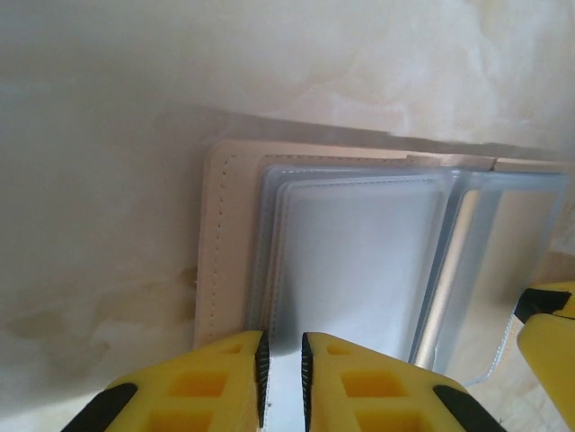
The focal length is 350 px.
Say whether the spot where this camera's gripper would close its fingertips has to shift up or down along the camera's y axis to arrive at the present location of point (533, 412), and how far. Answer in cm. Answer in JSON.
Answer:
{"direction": "down", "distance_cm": 9.3}

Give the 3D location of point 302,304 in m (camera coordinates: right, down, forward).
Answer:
(0.006, 0.024, 0.099)

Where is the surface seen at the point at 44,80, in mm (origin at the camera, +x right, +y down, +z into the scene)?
(-43, -25, 63)

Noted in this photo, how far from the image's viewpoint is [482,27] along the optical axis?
106 millimetres

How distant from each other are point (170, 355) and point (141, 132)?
0.057m

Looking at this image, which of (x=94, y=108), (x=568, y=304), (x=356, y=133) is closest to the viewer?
(x=94, y=108)

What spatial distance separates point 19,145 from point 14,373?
1.97 inches

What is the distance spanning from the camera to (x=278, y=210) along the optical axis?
8.8 cm

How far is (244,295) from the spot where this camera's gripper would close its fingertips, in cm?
1.8

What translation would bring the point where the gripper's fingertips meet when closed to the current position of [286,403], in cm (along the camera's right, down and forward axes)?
(0.1, 2.3, 1.5)

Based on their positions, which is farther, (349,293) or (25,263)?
(349,293)

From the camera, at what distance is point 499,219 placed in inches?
5.23

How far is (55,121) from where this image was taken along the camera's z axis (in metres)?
0.066

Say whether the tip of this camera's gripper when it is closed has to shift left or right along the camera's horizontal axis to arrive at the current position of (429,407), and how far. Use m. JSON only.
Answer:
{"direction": "right", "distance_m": 0.023}

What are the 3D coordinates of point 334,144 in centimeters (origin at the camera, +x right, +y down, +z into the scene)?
(1.4, -2.0, 9.6)

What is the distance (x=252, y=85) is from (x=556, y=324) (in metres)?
0.127

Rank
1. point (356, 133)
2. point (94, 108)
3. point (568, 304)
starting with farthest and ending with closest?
point (568, 304) > point (356, 133) > point (94, 108)

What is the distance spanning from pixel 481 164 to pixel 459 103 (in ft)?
0.087

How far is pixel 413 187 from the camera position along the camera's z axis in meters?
0.108

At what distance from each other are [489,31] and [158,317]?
0.127 m

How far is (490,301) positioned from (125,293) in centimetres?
14.2

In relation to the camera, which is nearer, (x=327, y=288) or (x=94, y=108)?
(x=94, y=108)

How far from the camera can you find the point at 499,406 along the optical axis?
203 millimetres

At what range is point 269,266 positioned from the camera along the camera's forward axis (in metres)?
0.092

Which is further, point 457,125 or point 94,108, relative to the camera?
point 457,125

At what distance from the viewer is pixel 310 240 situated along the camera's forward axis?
0.094 metres

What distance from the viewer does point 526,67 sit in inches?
4.75
